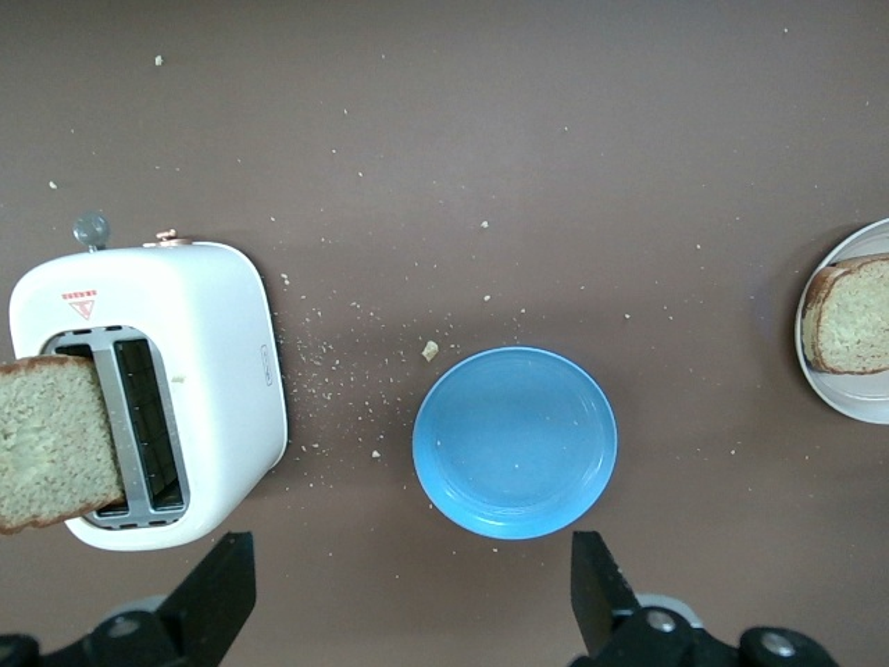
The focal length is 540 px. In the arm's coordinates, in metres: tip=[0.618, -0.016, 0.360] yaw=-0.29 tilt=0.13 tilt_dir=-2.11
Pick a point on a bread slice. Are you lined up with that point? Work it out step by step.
Bread slice: at (60, 475)
Spot straight below the gripper: (450, 323)
Offset right in the image ≈ -0.250 m
Offset up in the image ≈ -0.059 m
Image right, in the arm's axes = (cos(yaw), sin(yaw)) = (cos(-0.29), sin(-0.29)) = (0.958, -0.286)
Image up, in the arm's axes = (-sin(yaw), cos(yaw)) = (0.286, 0.958)
Move = offset right * image right + offset up * image up = -0.250 * (0.958, -0.286) + (-0.059) * (0.286, 0.958) = (-0.256, 0.015) m
New position = tip + move = (0.618, -0.016) + (-0.256, 0.015) = (0.362, -0.001) m
Distance to move = sqrt((-0.256)^2 + 0.015^2) = 0.256 m
Lined up (within 0.02 m)? 0.256 >= 0.02, so no
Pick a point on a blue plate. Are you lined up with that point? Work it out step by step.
Blue plate: at (514, 430)
Spot straight below the gripper: (450, 323)
Offset right in the image ≈ 0.062 m
Offset up in the image ≈ -0.108 m
Image right, in the arm's axes = (cos(yaw), sin(yaw)) = (cos(-0.29), sin(-0.29)) = (0.958, -0.286)
Image up, in the arm's axes = (-sin(yaw), cos(yaw)) = (0.286, 0.958)
Move = offset right * image right + offset up * image up = 0.062 * (0.958, -0.286) + (-0.108) * (0.286, 0.958) = (0.029, -0.121) m
New position = tip + move = (0.618, -0.016) + (0.029, -0.121) = (0.647, -0.137) m
Distance to move = sqrt(0.029^2 + (-0.121)^2) = 0.124 m
Lined up (within 0.02 m)? 0.124 >= 0.02, so no
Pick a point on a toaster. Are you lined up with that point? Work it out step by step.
Toaster: at (171, 318)
Spot straight below the gripper: (450, 323)
Offset right in the image ≈ -0.185 m
Offset up in the image ≈ 0.037 m
Image right, in the arm's axes = (cos(yaw), sin(yaw)) = (cos(-0.29), sin(-0.29)) = (0.958, -0.286)
Image up, in the arm's axes = (-sin(yaw), cos(yaw)) = (0.286, 0.958)
Move = offset right * image right + offset up * image up = -0.185 * (0.958, -0.286) + 0.037 * (0.286, 0.958) = (-0.167, 0.088) m
New position = tip + move = (0.618, -0.016) + (-0.167, 0.088) = (0.451, 0.072) m
Distance to move = sqrt((-0.167)^2 + 0.088^2) = 0.189 m
Lined up (within 0.02 m)? 0.189 >= 0.02, so no
